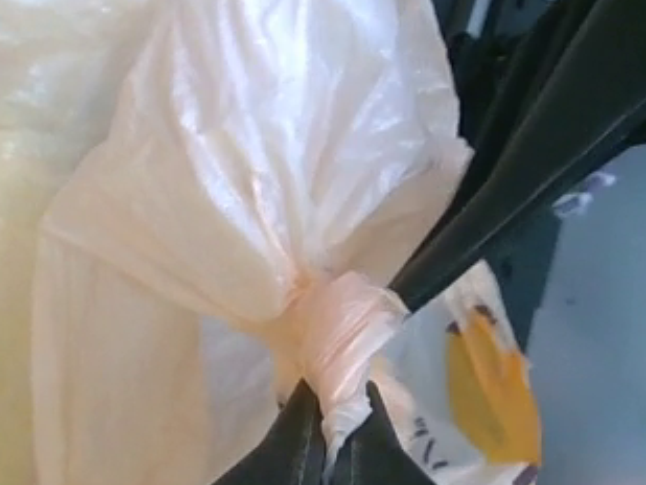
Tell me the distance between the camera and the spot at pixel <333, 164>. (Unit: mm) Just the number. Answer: 141
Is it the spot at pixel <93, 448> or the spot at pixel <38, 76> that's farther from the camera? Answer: spot at pixel <38, 76>
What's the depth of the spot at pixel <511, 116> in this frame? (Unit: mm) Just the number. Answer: 157
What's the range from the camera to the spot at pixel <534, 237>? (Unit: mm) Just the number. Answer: 508
